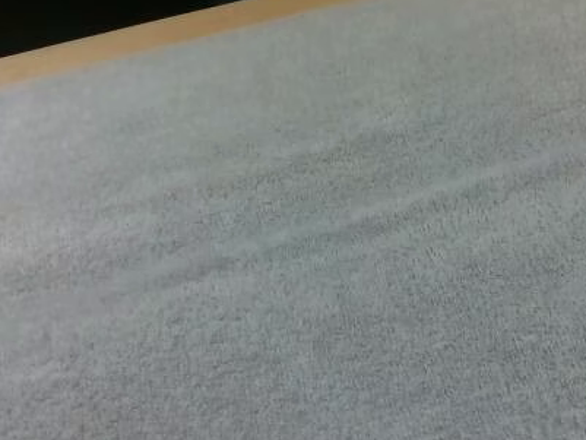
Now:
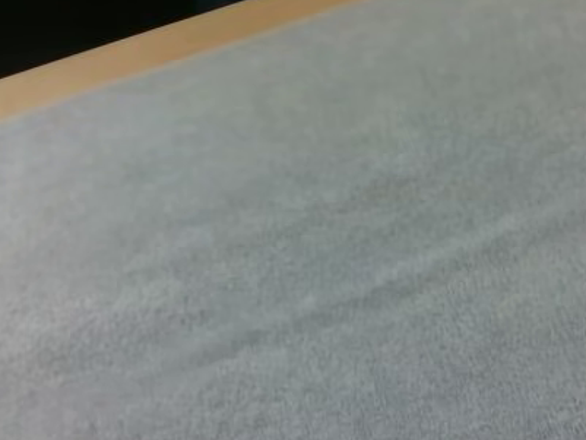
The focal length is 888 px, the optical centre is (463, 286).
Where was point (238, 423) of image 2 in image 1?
[195, 338]
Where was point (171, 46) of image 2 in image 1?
[182, 28]
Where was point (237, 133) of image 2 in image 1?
[234, 97]
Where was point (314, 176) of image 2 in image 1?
[304, 132]
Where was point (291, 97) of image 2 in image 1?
[291, 69]
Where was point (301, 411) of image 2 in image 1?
[261, 329]
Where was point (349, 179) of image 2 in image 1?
[338, 134]
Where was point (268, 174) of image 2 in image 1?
[258, 130]
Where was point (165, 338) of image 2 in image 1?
[133, 263]
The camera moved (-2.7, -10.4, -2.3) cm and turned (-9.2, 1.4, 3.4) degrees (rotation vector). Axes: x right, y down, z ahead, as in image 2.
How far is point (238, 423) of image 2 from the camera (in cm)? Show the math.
Match in image 1: (195, 338)
Lens distortion: small
Corrected for the turn = (195, 338) rotated by (9.2, -1.4, -3.4) degrees = (170, 212)
Shift in y = 212 - 423 = -211 px
Pixels from centre = 212 - 286 = -74 px
Depth = (focal length * move down - pixels from centre * move ahead) / shift = (888 * (-10.4) - (-74) * (-2.3)) / (-211) = (-9235.2 - 170.2) / (-211) = -9405.4 / (-211) = 44.6 cm
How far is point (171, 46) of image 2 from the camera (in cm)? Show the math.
Match in image 1: (182, 28)
Lens distortion: small
Corrected for the turn = (182, 28) rotated by (9.2, -1.4, -3.4) degrees = (119, -119)
Shift in y = -119 - 46 = -165 px
Pixels from centre = -119 - 286 = -405 px
Depth = (focal length * move down - pixels from centre * move ahead) / shift = (888 * (-10.4) - (-405) * (-2.3)) / (-165) = (-9235.2 - 931.5) / (-165) = -10166.7 / (-165) = 61.6 cm
